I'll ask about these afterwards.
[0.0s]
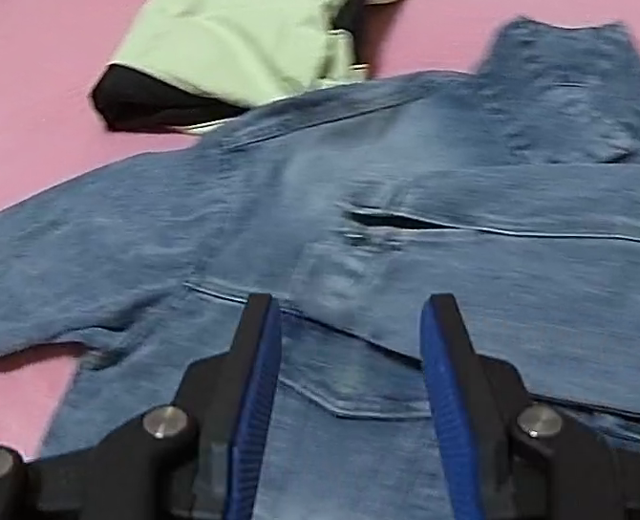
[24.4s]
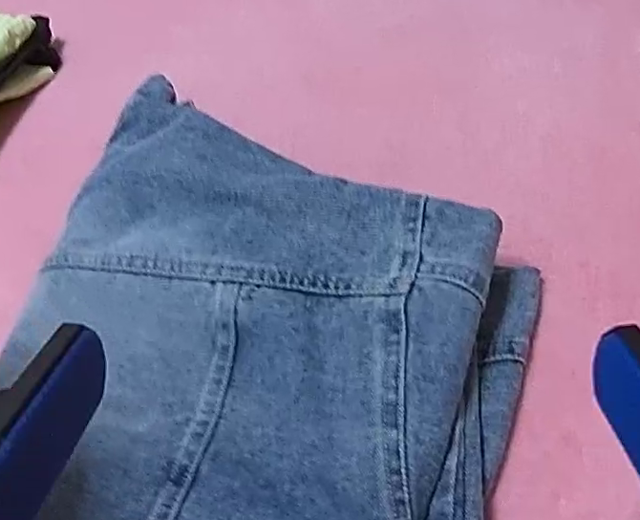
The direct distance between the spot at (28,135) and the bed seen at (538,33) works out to 47.4cm.
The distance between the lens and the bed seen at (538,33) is 42.1cm.
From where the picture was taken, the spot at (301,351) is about 27.1cm away.
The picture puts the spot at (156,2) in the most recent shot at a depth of 61.4cm.
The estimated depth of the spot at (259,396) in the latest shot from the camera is 26.4cm.
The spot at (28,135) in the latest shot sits 50.7cm from the camera.
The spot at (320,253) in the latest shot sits 30.2cm from the camera.
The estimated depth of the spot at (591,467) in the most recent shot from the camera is 23.0cm.
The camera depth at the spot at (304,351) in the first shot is 34.4cm.
